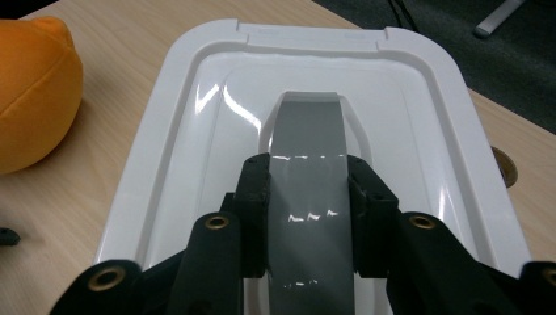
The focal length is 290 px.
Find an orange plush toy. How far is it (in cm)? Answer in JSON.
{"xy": [41, 68], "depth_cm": 22.4}
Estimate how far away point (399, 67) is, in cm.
23.3
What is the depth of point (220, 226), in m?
0.071
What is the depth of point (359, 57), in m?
0.233
